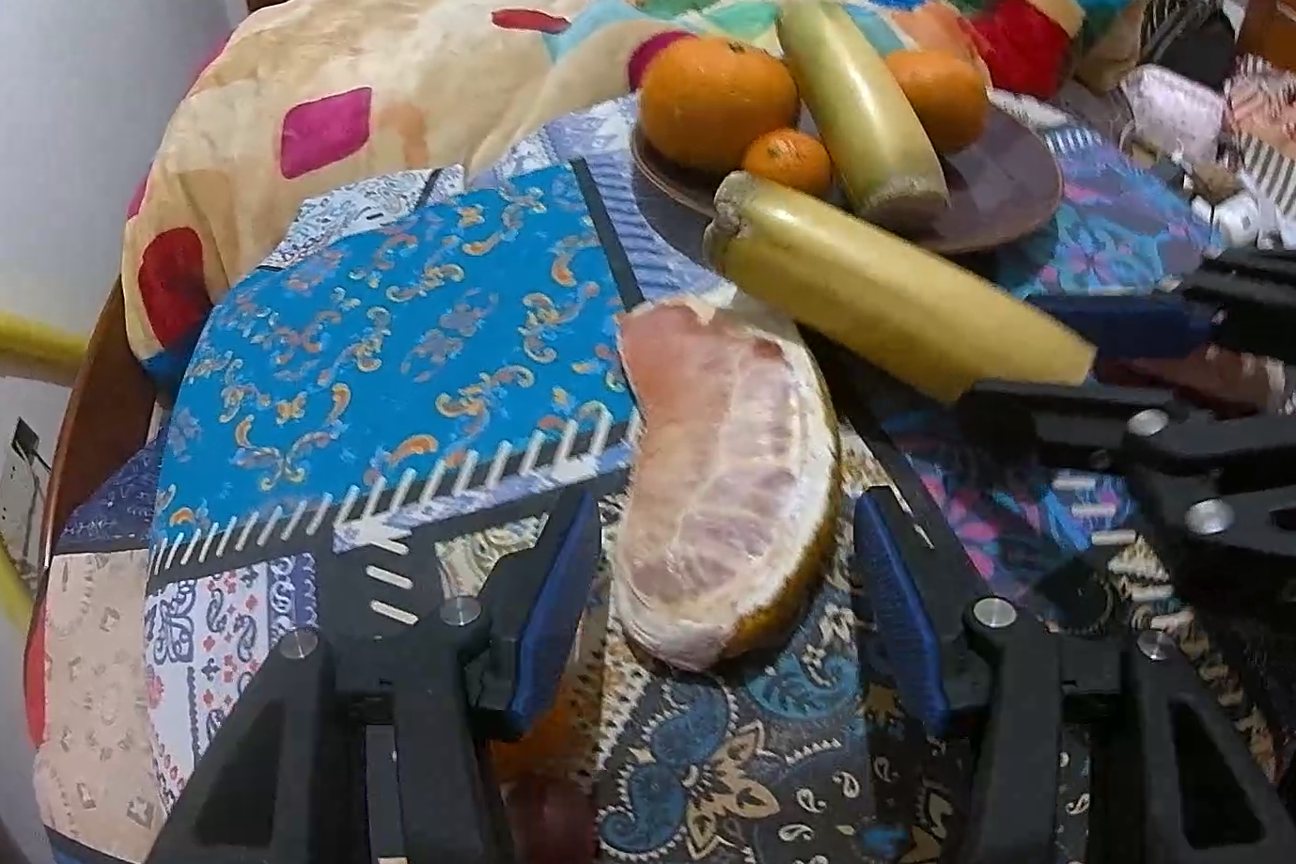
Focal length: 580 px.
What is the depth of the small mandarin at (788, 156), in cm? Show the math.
True span ≈ 3.2 cm
Endpoints: (750, 144), (834, 172)
Span in pixels = √((834 − 750)² + (172 − 144)²) = 89 px
Depth = focal length × true span / span in pixels = 580 × 3.2 / 89 = 20.9 cm
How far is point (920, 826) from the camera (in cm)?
8.4
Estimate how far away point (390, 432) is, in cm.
15.5
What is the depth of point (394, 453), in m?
0.15
